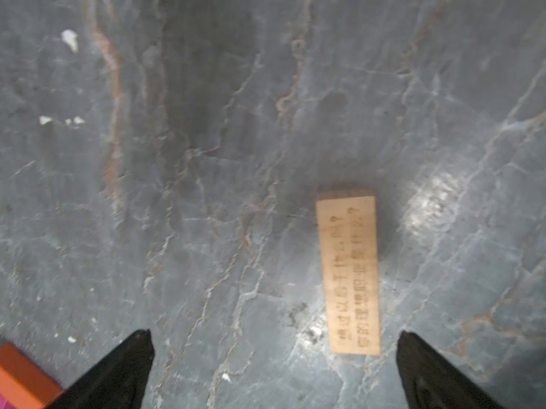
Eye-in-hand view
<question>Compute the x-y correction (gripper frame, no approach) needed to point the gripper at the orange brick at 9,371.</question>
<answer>0.217 m to the left / 0.118 m down</answer>
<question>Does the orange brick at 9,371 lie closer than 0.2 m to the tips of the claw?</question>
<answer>No</answer>
